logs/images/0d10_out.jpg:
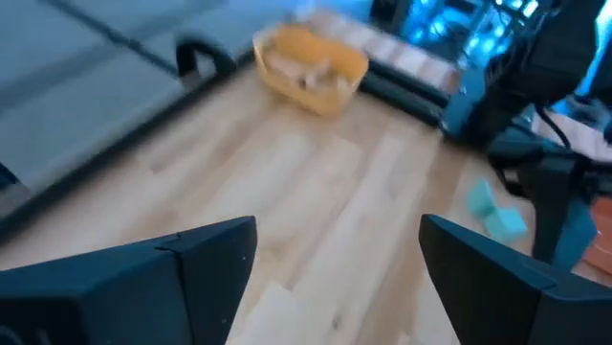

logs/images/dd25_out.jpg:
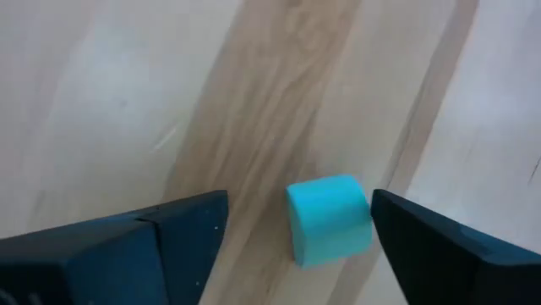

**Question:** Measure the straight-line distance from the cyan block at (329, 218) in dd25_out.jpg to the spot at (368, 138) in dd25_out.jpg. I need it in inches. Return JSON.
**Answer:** {"answer_in": 2}

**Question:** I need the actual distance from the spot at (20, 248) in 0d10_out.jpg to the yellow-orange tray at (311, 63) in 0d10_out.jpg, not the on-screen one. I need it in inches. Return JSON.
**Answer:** {"answer_in": 16}

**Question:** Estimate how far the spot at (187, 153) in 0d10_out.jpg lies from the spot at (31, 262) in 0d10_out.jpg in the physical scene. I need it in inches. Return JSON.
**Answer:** {"answer_in": 7}

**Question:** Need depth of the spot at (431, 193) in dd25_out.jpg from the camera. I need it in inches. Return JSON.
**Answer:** {"answer_in": 6}

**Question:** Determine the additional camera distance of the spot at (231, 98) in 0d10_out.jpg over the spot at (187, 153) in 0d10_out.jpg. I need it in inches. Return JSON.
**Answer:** {"answer_in": 3}

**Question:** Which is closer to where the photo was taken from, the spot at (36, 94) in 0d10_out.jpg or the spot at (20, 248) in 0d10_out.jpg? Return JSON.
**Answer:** {"answer": "spot at (20, 248) in 0d10_out.jpg"}

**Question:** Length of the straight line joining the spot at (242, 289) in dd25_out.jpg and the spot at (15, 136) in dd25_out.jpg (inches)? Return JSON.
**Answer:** {"answer_in": 4}

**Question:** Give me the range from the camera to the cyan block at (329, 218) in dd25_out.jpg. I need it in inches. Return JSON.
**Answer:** {"answer_in": 4}

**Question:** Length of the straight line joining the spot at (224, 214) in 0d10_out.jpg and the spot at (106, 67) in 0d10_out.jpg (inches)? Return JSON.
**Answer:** {"answer_in": 68}

